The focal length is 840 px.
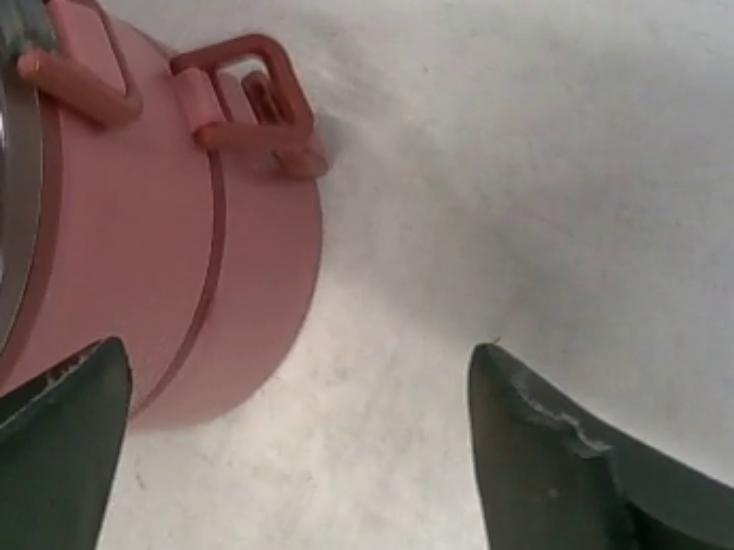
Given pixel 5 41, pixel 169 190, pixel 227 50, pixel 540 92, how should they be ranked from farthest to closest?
pixel 540 92 → pixel 227 50 → pixel 169 190 → pixel 5 41

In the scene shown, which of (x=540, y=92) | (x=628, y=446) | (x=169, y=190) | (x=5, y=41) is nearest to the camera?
(x=628, y=446)

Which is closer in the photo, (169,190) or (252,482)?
(169,190)

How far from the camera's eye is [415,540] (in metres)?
0.28

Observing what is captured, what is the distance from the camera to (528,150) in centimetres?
27.5

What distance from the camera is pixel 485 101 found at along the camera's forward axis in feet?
0.92

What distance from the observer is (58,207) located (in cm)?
17.6

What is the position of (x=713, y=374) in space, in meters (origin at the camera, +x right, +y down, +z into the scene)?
(0.102, 0.029, 0.250)

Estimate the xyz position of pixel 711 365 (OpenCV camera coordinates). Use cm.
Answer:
(10.1, 2.7, 25.0)

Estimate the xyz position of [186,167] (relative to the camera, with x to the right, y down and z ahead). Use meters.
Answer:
(-0.047, -0.028, 0.217)

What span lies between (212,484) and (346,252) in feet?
0.34

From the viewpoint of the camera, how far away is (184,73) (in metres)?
0.22

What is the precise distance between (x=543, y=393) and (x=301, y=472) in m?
0.19

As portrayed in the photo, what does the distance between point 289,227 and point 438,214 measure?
51 mm

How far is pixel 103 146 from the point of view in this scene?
18.9cm

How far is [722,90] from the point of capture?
0.25 meters

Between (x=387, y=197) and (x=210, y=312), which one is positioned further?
(x=387, y=197)

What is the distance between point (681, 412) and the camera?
25.2 centimetres

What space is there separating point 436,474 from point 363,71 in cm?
14.3

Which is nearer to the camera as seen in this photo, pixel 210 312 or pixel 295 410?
pixel 210 312

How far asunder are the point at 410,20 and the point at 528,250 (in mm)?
92

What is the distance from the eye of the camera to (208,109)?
22.1 cm

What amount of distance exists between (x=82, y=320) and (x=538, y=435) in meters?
0.12
